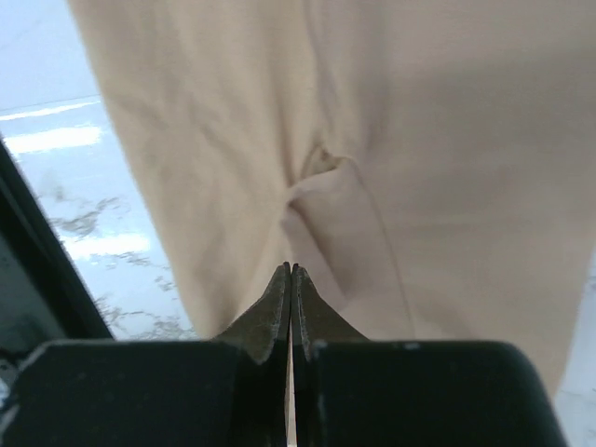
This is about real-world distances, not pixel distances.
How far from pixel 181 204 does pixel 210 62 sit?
0.073 meters

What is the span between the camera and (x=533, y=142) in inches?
6.49

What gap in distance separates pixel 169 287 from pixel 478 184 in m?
0.194

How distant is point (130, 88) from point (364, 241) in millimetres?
137

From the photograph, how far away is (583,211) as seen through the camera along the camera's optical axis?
0.176m

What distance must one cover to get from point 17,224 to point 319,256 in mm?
196

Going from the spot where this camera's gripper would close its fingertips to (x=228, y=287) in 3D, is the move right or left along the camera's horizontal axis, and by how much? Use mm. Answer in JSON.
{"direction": "left", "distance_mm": 40}

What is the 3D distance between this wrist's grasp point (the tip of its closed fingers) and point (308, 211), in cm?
4.7

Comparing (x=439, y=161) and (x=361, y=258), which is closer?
(x=439, y=161)

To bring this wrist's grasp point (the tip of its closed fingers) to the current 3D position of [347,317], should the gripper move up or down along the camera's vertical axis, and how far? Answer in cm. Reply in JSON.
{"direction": "down", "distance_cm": 3.4}

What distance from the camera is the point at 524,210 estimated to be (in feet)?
0.590

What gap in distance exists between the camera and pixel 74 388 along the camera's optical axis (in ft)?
0.104

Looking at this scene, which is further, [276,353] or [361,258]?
[361,258]

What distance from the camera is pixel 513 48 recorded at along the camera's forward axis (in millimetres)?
147

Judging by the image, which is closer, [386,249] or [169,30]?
[169,30]

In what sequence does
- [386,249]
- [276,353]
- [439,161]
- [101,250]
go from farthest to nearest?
[101,250], [386,249], [439,161], [276,353]

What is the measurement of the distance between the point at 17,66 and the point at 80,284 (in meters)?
0.142

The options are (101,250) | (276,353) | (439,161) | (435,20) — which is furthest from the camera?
(101,250)

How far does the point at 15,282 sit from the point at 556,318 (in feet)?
1.152

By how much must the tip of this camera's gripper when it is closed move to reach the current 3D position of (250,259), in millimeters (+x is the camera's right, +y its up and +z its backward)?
(-25, 0, -65)

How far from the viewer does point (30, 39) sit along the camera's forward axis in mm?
169

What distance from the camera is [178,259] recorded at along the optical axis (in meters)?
0.210

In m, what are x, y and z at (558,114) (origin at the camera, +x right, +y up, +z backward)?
(0.115, 0.048, -0.158)

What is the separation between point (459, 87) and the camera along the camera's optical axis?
157 mm

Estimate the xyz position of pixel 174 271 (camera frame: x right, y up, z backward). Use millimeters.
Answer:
(-72, -28, -214)

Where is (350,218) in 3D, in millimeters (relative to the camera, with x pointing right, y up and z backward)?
(28, 3, -188)

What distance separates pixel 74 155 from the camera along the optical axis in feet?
0.652
